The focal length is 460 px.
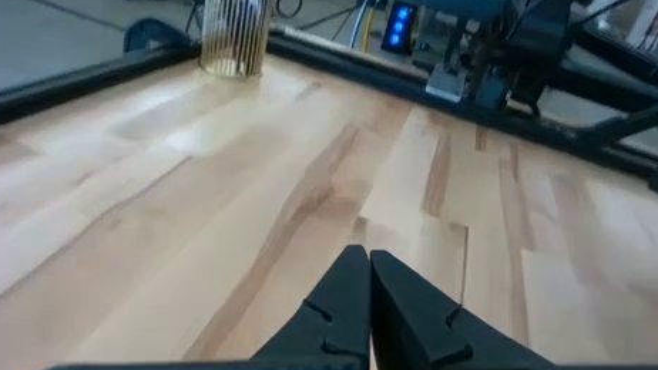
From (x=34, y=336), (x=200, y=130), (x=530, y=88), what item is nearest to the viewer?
(x=34, y=336)

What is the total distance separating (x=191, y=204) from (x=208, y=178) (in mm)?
37

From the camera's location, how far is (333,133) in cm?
48.4

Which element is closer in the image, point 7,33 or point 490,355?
point 490,355

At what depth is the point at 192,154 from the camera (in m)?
0.380

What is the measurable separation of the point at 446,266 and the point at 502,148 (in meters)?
0.283

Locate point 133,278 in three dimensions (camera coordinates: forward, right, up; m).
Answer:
(0.253, -0.108, -0.051)

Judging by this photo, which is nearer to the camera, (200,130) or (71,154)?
(71,154)

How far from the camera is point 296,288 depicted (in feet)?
0.906

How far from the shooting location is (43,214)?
27.9 centimetres

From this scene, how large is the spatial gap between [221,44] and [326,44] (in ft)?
0.745

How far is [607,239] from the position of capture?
16.74 inches

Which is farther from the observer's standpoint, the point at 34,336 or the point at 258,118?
the point at 258,118

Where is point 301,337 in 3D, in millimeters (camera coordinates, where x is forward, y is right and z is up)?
(64, -4, -21)

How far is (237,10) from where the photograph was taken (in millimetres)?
520

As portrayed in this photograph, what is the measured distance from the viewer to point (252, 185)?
1.183ft

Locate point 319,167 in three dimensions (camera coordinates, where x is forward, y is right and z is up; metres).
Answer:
(0.412, -0.008, 0.016)

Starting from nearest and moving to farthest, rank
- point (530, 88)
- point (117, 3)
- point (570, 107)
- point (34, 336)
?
point (34, 336) < point (530, 88) < point (570, 107) < point (117, 3)

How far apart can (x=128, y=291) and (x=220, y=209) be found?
0.093 m

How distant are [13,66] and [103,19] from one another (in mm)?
1070

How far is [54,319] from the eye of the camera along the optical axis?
0.718 feet

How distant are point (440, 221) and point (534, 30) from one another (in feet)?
0.984

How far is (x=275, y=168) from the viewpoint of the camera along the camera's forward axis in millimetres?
391
